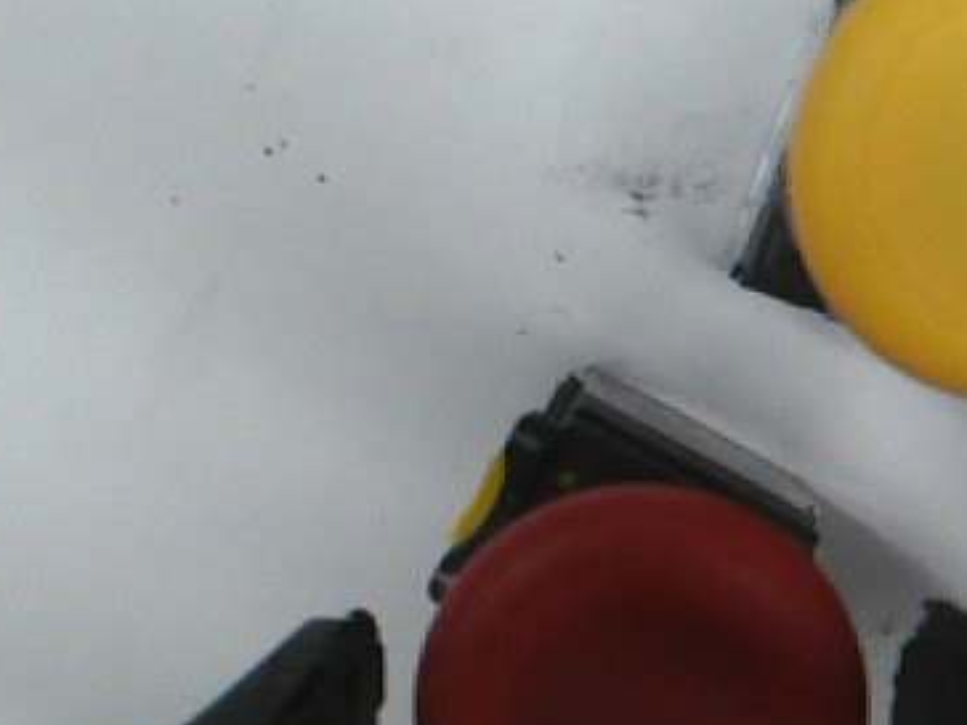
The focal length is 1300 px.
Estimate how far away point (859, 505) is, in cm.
18.4
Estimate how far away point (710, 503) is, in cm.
11.0
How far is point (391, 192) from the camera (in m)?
0.177
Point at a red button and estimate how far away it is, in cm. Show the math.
Pixel: (646, 681)
Endpoints: (418, 706), (864, 706)
Span in pixels = 864 - 418 = 446 px
True span: about 3.8 cm
Depth = focal length * true span / span in pixels = 1300 * 3.8 / 446 = 11.1 cm
